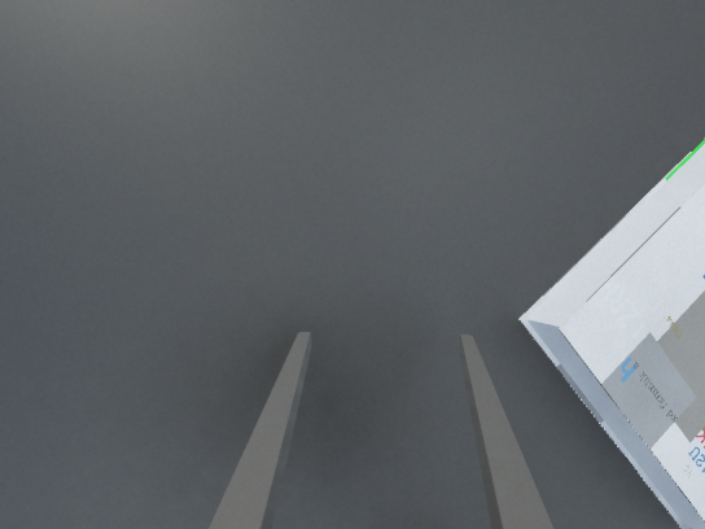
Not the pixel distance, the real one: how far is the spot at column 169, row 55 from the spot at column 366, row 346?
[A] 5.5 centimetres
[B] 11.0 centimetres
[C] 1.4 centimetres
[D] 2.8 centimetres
B
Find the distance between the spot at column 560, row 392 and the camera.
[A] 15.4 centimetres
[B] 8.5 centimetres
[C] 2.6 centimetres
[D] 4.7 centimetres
A
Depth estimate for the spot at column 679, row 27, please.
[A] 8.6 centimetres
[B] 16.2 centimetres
B
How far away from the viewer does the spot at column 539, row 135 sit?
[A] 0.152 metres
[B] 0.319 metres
A
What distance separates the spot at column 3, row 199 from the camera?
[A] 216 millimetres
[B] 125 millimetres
B
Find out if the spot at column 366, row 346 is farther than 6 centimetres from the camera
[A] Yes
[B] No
A
